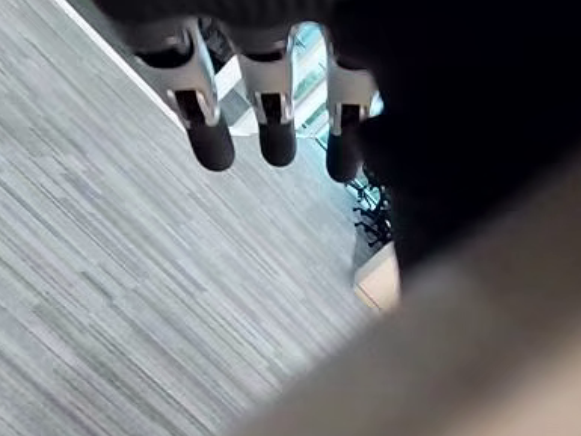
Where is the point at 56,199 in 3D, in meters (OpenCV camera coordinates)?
(-0.597, -0.043, 1.262)

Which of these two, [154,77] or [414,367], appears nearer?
[414,367]

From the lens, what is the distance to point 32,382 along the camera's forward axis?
83.6 centimetres

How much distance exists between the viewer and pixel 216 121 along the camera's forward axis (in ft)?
0.496

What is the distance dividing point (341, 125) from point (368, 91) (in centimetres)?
1.9

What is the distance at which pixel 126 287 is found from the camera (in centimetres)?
118.7

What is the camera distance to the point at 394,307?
0.059m

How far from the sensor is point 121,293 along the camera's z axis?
116.0cm

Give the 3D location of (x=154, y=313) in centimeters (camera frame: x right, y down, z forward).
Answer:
(-33.9, 24.1, 118.2)

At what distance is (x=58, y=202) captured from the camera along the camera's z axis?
125.7cm

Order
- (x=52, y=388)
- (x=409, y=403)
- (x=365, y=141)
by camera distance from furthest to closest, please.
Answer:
1. (x=52, y=388)
2. (x=365, y=141)
3. (x=409, y=403)

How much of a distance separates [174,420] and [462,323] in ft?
3.464

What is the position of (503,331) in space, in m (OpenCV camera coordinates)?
(0.017, 0.009, 0.034)

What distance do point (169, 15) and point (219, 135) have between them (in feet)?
0.298

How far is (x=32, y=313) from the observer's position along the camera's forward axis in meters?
0.945

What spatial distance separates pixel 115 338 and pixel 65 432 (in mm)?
253

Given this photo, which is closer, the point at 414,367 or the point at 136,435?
the point at 414,367

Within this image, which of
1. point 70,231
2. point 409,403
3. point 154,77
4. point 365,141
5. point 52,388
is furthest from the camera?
point 70,231

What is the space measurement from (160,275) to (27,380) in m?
0.498

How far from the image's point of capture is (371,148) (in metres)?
0.063

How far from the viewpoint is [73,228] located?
121.8 centimetres
